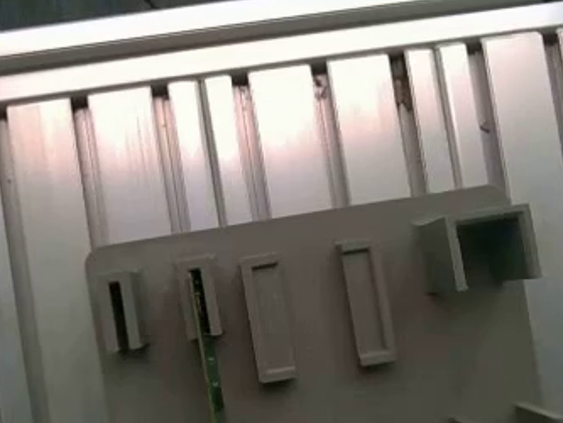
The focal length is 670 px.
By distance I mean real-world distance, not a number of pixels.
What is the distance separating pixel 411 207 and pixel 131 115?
0.144 meters

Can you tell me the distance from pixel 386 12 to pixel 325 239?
12.0 cm

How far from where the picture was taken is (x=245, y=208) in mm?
329

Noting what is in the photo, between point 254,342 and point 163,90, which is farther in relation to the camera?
point 163,90

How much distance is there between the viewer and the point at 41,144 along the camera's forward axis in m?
0.327

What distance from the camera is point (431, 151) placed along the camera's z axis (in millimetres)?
340

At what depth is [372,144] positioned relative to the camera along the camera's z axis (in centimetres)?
33.8

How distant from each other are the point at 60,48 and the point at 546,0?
0.813ft

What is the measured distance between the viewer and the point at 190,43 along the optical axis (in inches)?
13.45

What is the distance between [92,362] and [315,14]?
0.664 ft

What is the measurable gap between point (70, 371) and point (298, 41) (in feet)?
0.644

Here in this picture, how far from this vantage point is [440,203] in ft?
1.083

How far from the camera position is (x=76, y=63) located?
0.339 meters

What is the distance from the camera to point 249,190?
33.2 cm

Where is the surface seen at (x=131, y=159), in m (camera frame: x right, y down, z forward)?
(-0.074, -0.025, 0.329)

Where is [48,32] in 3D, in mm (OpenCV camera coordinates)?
(-114, -87, 332)

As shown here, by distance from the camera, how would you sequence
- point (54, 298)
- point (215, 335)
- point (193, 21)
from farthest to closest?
point (193, 21) → point (54, 298) → point (215, 335)

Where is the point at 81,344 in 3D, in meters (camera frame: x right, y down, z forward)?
(-0.096, 0.064, 0.315)

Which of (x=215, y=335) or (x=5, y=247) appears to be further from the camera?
(x=5, y=247)

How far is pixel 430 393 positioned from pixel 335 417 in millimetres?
47

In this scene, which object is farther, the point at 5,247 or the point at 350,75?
the point at 350,75

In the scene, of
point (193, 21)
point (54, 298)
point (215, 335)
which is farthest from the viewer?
point (193, 21)

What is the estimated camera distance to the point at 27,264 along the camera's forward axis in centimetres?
32.0
